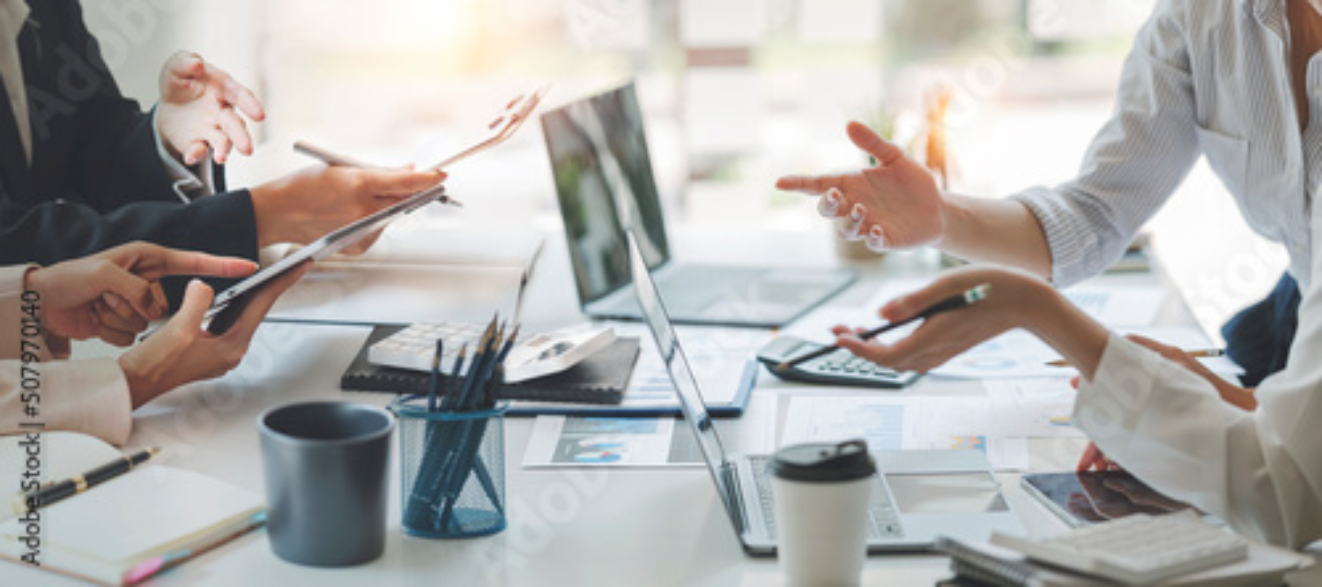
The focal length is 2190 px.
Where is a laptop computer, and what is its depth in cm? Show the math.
Position in the image: (900, 471)
Opposite edges: (638, 302), (1021, 532)
Apparent span = √((1021 - 638)² + (532 - 302)²) = 447 px
Real span ≈ 34.0 cm
Depth = focal length × real span / apparent span = 2190 × 34.0 / 447 = 166.6 cm
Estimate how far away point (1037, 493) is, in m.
1.683
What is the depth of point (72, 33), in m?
2.219
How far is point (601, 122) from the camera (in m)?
2.334
